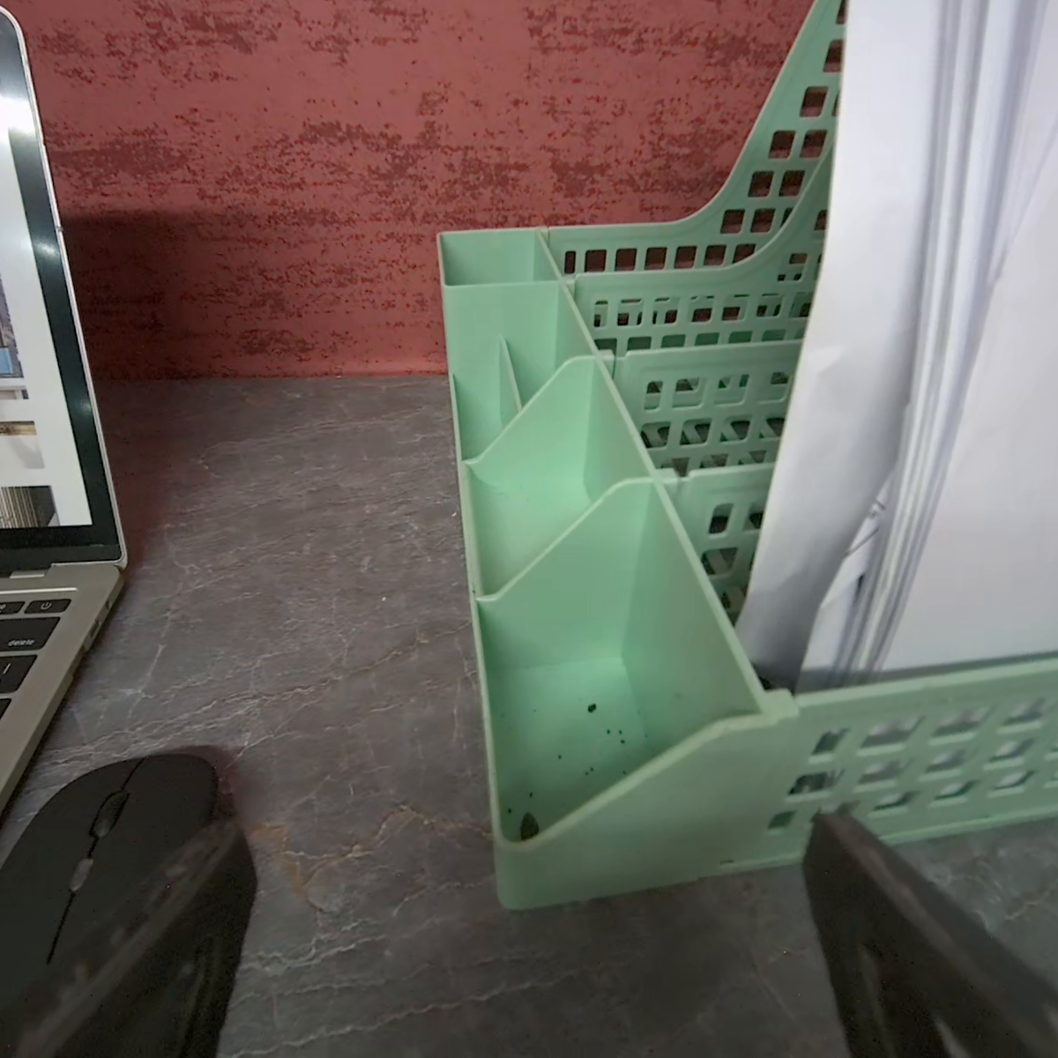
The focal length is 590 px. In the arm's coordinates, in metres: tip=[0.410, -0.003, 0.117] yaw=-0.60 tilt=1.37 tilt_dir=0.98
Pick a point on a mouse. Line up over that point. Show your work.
Mouse: at (117, 821)
Spot straight below the gripper: (533, 1043)
Gap right in the picture ≈ -0.133 m
Gap up in the picture ≈ 0.049 m
Picture right, in the arm's axes = (cos(yaw), sin(yaw)) = (cos(-0.60), sin(-0.60)) = (0.825, -0.565)
Picture up, in the arm's axes = (-sin(yaw), cos(yaw)) = (0.565, 0.825)
Move = gap right · picture right + gap up · picture up = -0.133 · (0.825, -0.565) + 0.049 · (0.565, 0.825) = (-0.082, 0.116) m
Target = tip + move = (0.410, -0.003) + (-0.082, 0.116) = (0.328, 0.113) m
Distance to move = √((-0.082)² + 0.116²) = 0.142 m
Lined up before moving (within 0.02 m)? 0.142 ≥ 0.02, so no
